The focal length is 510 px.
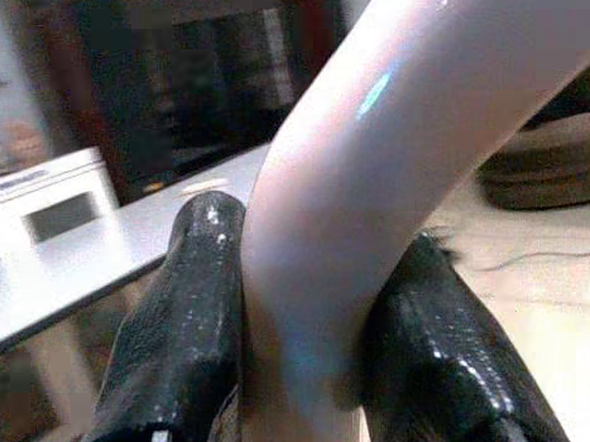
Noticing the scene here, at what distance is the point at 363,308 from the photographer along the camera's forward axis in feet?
0.225

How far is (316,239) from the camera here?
0.064 m

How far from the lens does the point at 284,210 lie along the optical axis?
6.5 cm

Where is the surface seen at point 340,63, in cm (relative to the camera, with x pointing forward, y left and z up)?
(6.4, -0.6, 2.0)

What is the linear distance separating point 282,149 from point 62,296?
988 millimetres

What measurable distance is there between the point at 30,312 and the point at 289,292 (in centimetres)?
98.4

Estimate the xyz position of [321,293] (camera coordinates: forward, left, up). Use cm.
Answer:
(6.7, -0.3, -0.9)

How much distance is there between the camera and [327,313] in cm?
6.8

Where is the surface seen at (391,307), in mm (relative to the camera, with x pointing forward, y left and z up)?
(67, -12, -11)

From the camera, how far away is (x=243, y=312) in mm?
68

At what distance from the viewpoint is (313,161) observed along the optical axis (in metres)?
0.063

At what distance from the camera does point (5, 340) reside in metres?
0.845

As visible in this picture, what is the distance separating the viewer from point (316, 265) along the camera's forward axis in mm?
65

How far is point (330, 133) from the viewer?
2.43 inches
